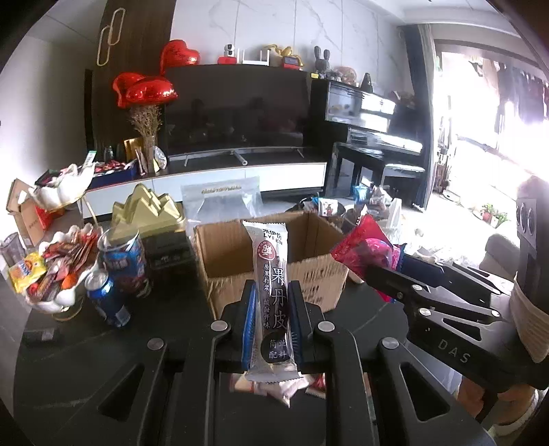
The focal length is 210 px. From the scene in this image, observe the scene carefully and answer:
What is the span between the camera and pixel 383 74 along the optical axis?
1641 millimetres

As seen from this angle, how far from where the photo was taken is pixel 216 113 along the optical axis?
4.464 feet

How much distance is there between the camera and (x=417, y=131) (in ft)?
5.752

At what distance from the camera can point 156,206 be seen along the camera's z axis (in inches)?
17.43

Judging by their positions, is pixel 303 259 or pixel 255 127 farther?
pixel 255 127

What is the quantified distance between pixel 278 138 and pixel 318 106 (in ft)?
1.511

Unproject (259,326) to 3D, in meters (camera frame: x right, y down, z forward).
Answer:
(-0.007, 0.049, 0.103)

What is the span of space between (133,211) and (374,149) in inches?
69.25

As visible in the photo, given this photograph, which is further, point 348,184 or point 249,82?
point 348,184

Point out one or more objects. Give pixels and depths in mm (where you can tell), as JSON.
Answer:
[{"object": "open cardboard box", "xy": [236, 250], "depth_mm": 405}, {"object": "gold mountain ornament", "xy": [144, 216], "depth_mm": 425}, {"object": "clear bag", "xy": [223, 202]}]

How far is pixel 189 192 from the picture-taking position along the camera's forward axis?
0.475 m

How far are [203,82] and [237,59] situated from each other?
319mm

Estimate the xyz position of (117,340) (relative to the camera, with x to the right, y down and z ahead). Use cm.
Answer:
(-29.0, 20.3, 27.9)

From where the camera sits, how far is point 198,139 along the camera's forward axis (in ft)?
4.671

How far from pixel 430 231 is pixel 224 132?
1.992 meters

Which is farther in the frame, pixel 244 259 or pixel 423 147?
pixel 423 147

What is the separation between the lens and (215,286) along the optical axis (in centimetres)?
24.7

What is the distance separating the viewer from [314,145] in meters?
1.729
